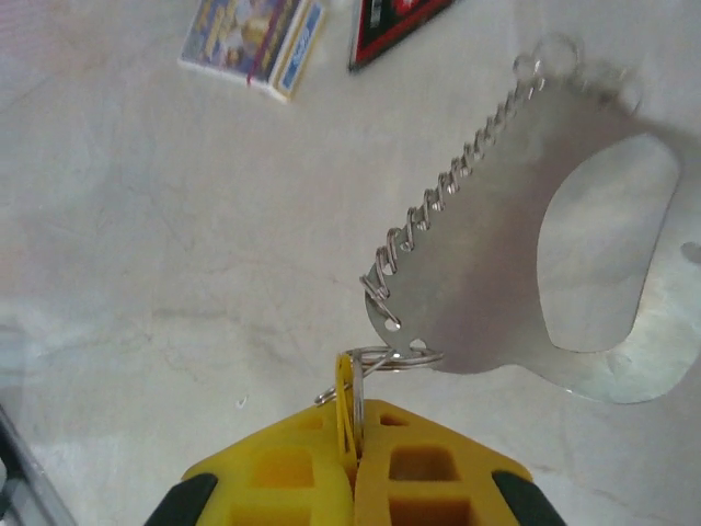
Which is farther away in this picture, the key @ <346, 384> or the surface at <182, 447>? The surface at <182, 447>.
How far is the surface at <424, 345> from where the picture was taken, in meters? 0.201 m.
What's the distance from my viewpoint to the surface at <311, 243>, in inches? 9.3 in.
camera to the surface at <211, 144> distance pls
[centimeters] 28.1 cm.
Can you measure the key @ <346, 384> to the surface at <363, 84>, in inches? 7.6 in.
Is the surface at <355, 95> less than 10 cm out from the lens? No.
